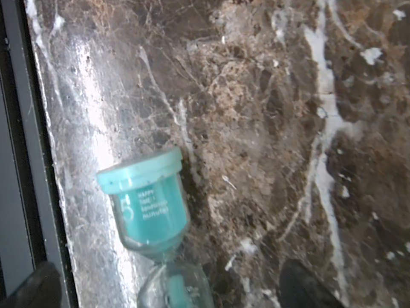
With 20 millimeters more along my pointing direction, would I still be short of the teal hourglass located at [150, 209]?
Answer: yes
